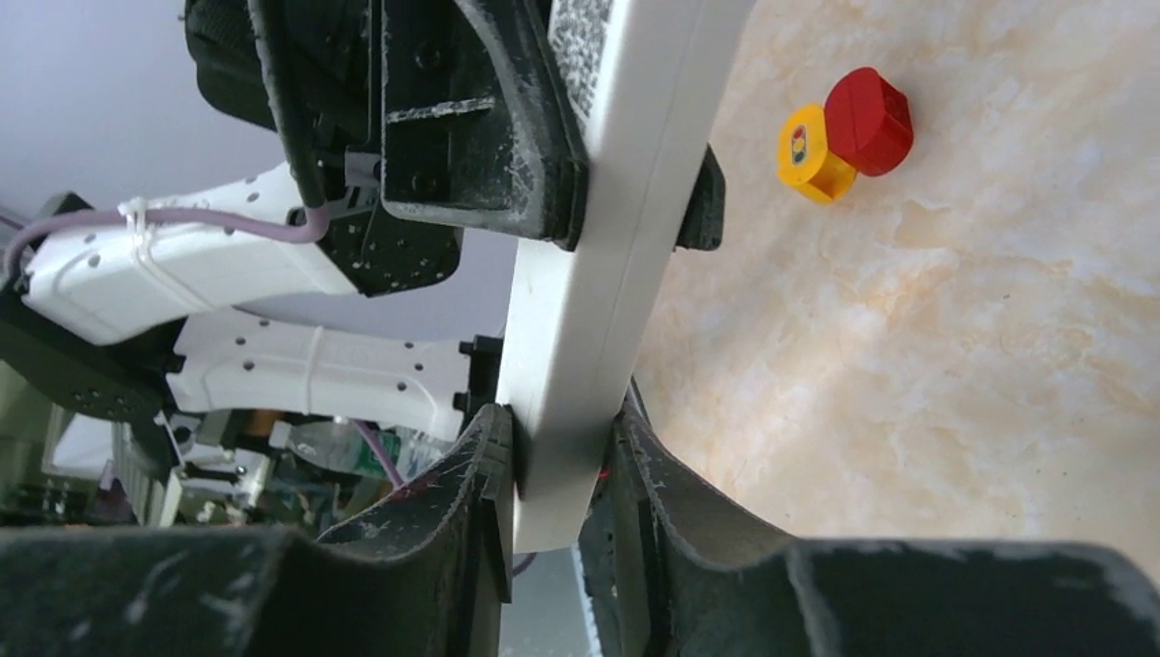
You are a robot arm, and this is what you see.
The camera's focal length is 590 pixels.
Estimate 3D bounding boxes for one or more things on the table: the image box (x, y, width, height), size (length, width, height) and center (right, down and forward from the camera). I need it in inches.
red plastic cap: [825, 67, 89, 110]; [2.2, 1.6, 1.3]; [7.2, -5.0, 14.4] in

